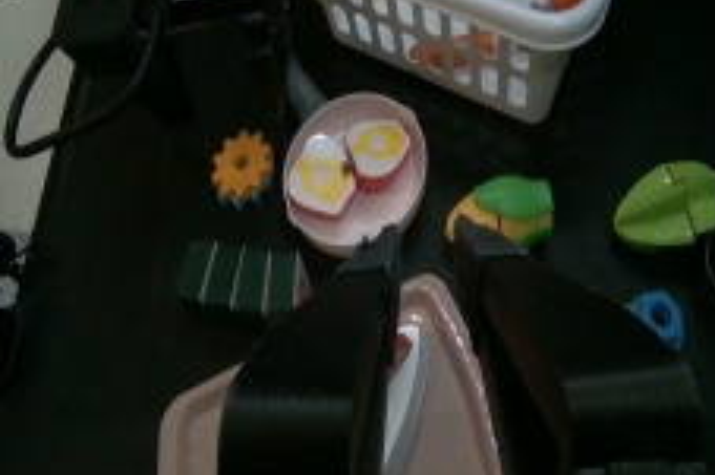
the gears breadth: 55mm
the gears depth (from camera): 441mm
